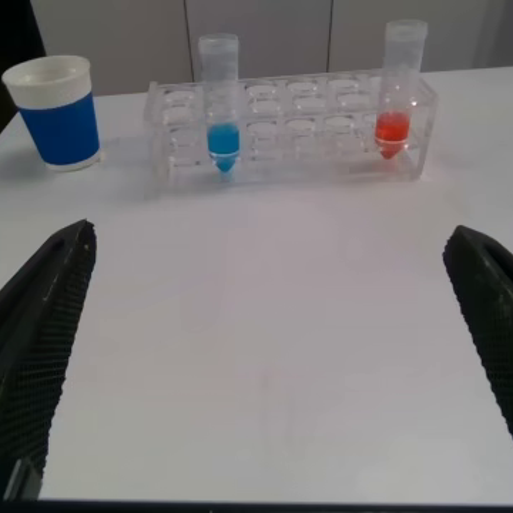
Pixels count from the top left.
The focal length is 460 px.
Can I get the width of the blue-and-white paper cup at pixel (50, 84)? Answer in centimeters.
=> It's about 6 centimeters across.
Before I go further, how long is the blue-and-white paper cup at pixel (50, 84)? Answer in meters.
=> My estimate is 0.11 meters.
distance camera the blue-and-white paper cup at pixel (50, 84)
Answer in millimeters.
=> The depth is 394 millimeters.
